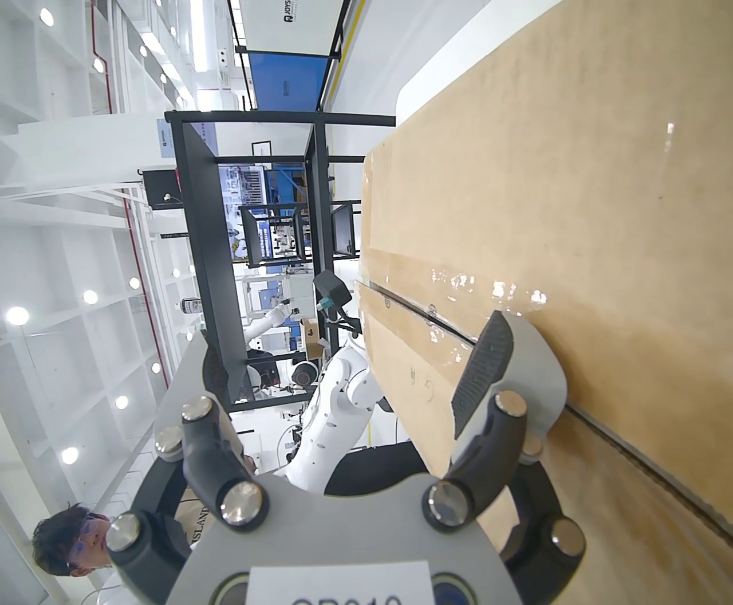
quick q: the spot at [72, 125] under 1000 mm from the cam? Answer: no
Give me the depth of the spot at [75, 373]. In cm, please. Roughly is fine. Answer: 324 cm
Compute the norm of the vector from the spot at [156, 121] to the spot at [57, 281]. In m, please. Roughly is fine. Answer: 2.13 m
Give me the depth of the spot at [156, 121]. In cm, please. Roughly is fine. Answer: 276 cm
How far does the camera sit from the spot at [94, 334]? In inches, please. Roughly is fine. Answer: 142 in
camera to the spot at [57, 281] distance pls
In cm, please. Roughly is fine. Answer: 307 cm
